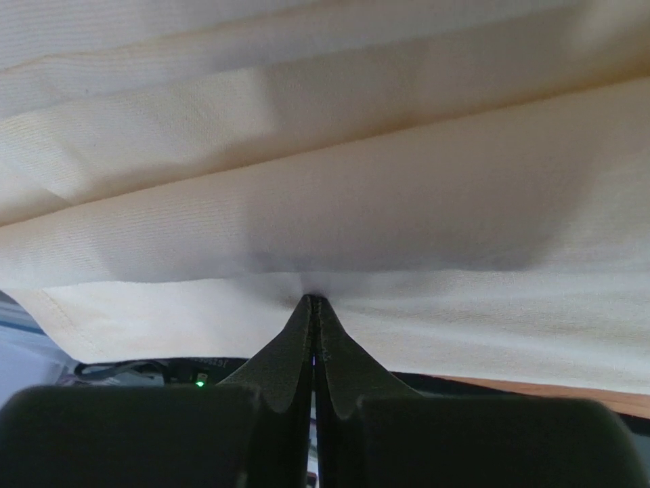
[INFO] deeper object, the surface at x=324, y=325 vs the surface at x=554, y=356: surface at x=554, y=356
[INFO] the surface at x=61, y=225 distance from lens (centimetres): 13.8
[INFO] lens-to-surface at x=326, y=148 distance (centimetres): 10.5
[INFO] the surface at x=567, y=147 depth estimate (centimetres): 8.5
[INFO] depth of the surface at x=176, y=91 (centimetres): 10.1
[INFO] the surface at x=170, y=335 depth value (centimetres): 19.6
